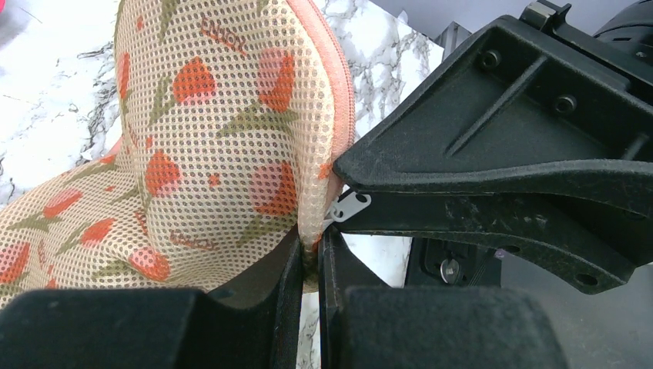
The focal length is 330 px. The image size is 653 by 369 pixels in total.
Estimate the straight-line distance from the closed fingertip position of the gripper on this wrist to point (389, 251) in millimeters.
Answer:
220

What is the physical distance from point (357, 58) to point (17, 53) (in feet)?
1.103

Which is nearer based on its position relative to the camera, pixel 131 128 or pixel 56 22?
pixel 131 128

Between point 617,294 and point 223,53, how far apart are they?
2.003ft

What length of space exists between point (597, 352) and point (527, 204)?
443 mm

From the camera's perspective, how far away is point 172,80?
141mm

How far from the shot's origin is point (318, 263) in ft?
0.316

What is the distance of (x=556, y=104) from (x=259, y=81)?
10.4 centimetres

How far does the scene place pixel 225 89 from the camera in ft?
0.432

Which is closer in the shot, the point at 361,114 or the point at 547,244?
the point at 547,244

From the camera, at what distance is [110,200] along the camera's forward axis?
0.200m

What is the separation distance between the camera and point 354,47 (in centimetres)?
43.5

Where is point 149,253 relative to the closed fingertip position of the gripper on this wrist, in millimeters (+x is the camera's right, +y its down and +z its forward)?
(-83, 14, 17)

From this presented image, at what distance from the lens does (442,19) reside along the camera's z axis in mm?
535

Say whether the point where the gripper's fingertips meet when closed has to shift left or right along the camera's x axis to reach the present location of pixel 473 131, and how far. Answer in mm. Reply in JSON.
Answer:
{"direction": "right", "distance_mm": 55}

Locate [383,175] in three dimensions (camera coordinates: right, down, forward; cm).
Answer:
(1.7, -0.4, 10.6)

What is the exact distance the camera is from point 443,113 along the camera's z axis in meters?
0.118

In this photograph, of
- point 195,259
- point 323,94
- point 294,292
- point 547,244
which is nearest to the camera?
point 294,292

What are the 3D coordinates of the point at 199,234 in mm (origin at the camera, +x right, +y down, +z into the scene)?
(-60, 21, 153)

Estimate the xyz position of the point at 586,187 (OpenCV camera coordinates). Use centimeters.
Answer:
(7.7, 0.0, 9.9)

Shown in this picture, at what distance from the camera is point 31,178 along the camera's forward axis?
246 mm

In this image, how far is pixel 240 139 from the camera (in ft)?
0.442

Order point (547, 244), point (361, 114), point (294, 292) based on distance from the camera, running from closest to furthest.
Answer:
point (294, 292) → point (547, 244) → point (361, 114)

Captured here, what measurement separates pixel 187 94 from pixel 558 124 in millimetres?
142

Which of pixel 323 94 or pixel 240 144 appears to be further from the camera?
pixel 240 144

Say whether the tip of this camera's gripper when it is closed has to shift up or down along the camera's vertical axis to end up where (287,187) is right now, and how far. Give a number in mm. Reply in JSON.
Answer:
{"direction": "up", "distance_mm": 19}

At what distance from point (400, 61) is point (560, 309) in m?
0.388
